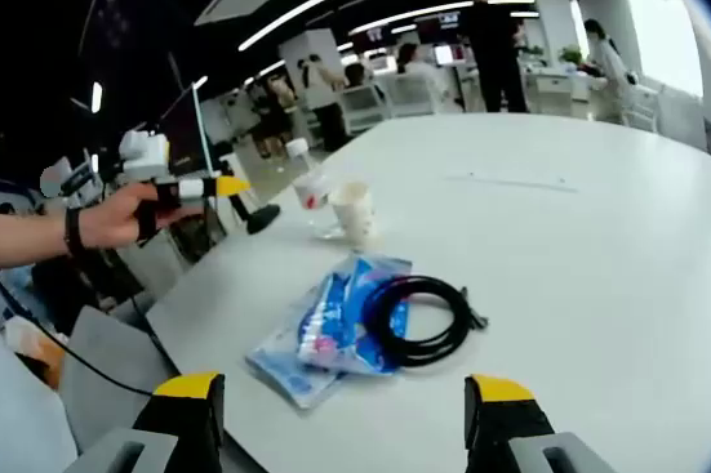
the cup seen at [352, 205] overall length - 9.8 centimetres
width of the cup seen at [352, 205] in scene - 5.7 centimetres
